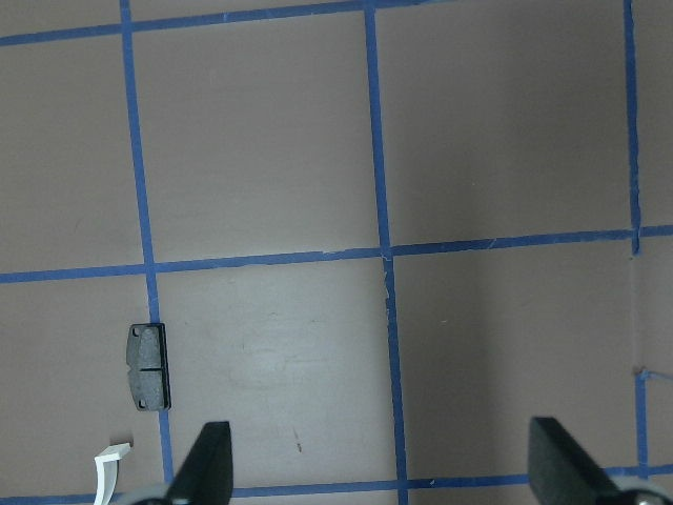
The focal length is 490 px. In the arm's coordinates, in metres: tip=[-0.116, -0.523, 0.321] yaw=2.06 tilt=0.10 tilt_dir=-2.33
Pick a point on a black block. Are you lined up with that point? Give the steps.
Black block: at (147, 365)
Where the gripper would land: (365, 306)
Offset right in the image ≈ -0.220 m
Offset up in the image ≈ -0.056 m
Image right, in the arm's axes = (cos(yaw), sin(yaw)) = (cos(2.06), sin(2.06)) = (-0.470, 0.883)
Image up, in the arm's axes = (-sin(yaw), cos(yaw)) = (-0.883, -0.470)
Move = offset right × image right + offset up × image up = -0.220 × (-0.470, 0.883) + (-0.056) × (-0.883, -0.470) = (0.153, -0.168) m
Target = tip + move = (-0.116, -0.523) + (0.153, -0.168) = (0.037, -0.691) m
Distance to move = √(0.153² + (-0.168)²) = 0.227 m
Lined up (within 0.02 m)? 0.227 ≥ 0.02, so no
